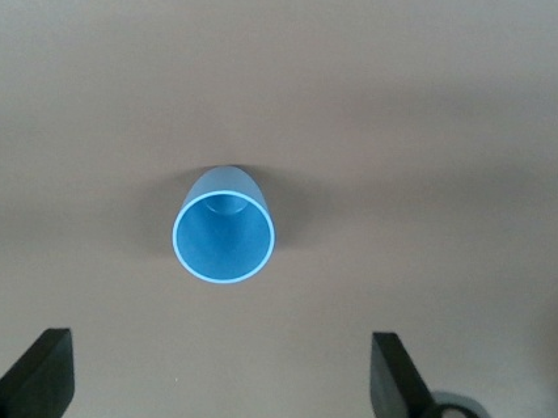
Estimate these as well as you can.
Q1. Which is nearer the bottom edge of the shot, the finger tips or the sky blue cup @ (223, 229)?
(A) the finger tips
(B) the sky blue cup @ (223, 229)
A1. (A) the finger tips

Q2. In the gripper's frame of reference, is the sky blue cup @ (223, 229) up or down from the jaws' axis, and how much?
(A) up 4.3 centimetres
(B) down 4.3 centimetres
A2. (B) down 4.3 centimetres

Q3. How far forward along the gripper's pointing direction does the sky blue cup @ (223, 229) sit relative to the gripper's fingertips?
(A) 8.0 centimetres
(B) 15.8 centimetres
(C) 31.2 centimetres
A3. (C) 31.2 centimetres

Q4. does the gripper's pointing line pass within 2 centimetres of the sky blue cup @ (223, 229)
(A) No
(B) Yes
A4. (A) No

